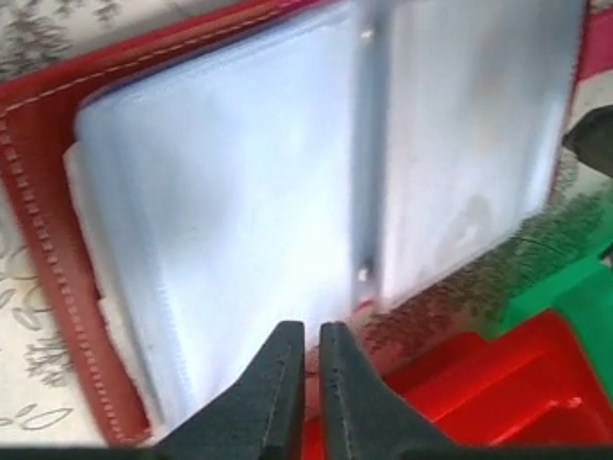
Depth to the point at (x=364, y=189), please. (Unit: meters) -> 0.185 metres
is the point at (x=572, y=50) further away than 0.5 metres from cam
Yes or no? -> no
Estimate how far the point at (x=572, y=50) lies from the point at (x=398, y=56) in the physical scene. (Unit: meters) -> 0.069 metres
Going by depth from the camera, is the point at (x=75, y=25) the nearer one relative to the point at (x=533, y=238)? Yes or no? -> yes
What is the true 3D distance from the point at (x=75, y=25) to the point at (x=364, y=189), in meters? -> 0.080 metres
